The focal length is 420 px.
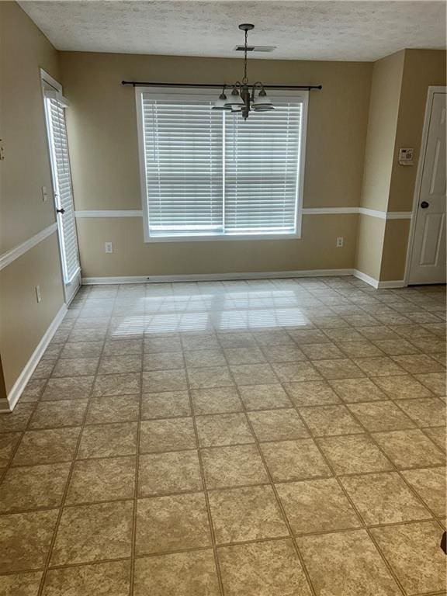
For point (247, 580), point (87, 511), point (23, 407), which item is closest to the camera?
point (247, 580)

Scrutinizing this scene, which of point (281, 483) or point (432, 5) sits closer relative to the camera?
point (281, 483)

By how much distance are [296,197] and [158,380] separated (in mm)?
3169

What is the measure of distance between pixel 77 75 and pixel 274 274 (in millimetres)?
3090

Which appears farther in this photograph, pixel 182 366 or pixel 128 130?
pixel 128 130

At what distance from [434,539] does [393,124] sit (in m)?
4.02

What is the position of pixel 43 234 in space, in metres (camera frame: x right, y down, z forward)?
(-1.45, -0.51, 3.37)

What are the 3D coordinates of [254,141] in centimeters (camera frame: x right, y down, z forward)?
(35, -181, 486)

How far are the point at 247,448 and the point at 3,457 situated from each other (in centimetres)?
121

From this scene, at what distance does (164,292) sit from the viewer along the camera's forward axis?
4.73m

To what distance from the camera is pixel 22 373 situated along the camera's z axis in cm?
274

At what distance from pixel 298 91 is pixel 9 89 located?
3.15 meters

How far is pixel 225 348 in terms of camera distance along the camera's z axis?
130 inches

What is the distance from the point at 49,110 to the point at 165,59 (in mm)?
1434

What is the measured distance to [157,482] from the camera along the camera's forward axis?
6.29ft

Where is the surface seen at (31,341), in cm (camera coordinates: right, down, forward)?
(-137, 31, 299)

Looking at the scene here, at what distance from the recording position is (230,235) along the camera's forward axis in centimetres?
509

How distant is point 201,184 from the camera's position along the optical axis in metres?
4.89

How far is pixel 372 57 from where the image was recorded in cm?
446

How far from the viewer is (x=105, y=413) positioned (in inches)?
96.7

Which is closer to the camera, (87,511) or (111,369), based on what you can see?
(87,511)

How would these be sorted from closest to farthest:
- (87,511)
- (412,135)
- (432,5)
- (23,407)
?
(87,511) < (23,407) < (432,5) < (412,135)

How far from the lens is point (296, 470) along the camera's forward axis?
1990 mm
